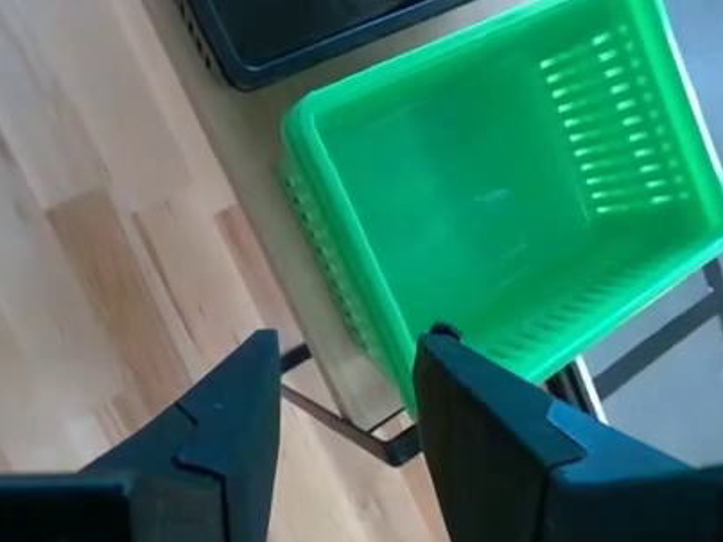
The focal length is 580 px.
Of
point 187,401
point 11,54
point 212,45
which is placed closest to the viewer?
point 187,401

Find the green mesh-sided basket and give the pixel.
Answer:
[510, 171]

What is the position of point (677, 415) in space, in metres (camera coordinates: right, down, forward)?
(0.891, 0.410, 1.781)

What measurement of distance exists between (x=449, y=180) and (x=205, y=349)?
0.20 meters

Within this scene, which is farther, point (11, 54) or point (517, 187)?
point (11, 54)

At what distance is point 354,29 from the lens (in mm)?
185

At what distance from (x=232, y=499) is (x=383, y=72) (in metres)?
0.15

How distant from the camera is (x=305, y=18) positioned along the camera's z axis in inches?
9.11

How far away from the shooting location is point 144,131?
1.143ft

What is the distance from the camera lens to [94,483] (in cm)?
3.4

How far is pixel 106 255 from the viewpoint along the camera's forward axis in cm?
33.9

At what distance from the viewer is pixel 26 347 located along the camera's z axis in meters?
0.32

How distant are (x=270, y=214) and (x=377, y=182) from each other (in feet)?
0.15

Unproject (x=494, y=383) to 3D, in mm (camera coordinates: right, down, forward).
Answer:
(18, 16, 85)

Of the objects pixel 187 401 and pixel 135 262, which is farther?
pixel 135 262

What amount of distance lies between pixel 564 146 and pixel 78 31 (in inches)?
11.09

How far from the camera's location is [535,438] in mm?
69

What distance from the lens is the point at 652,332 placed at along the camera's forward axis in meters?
1.74
